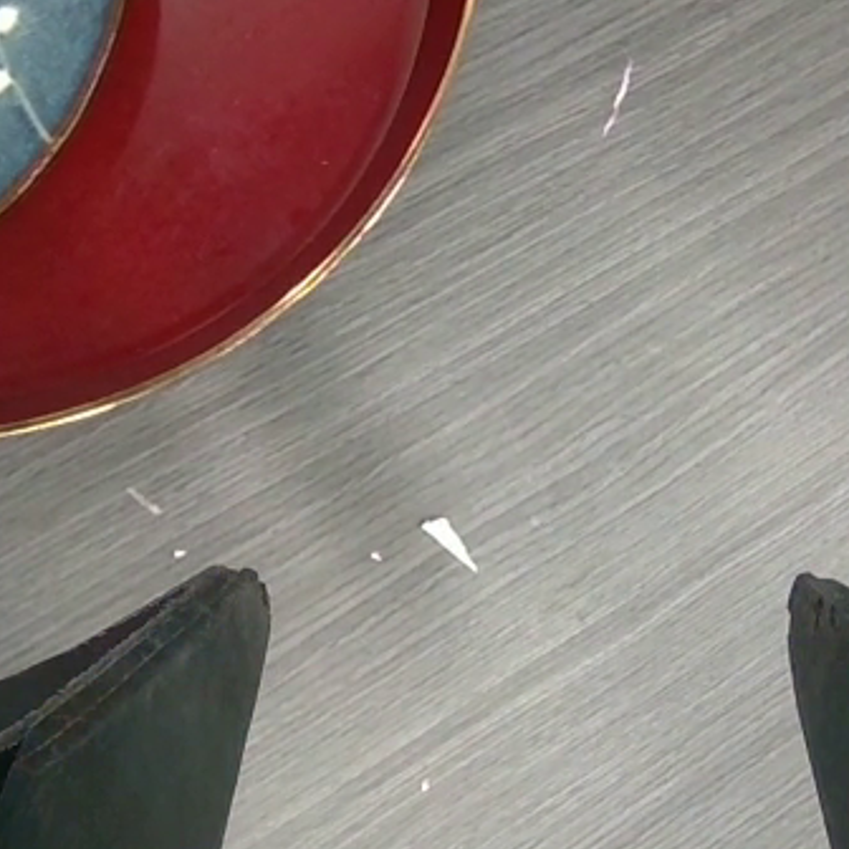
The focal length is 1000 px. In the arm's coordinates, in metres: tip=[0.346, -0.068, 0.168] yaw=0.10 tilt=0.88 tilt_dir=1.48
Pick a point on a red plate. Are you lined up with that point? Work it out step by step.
Red plate: at (258, 109)
Going straight down, the gripper lands at: (407, 518)
Offset right in the picture: about -0.044 m
Offset up in the picture: about 0.116 m
Picture right, in the arm's axes = (cos(yaw), sin(yaw)) = (cos(0.10), sin(0.10)) = (0.995, 0.100)
Picture up, in the arm's axes = (-sin(yaw), cos(yaw)) = (-0.100, 0.995)
Move = offset right * picture right + offset up * picture up = -0.044 * (0.995, 0.100) + 0.116 * (-0.100, 0.995) = (-0.055, 0.111) m
Target = tip + move = (0.346, -0.068) + (-0.055, 0.111) = (0.291, 0.043) m
Length of the move = sqrt((-0.055)^2 + 0.111^2) = 0.124 m
Lined up (within 0.02 m)? 0.124 >= 0.02, so no
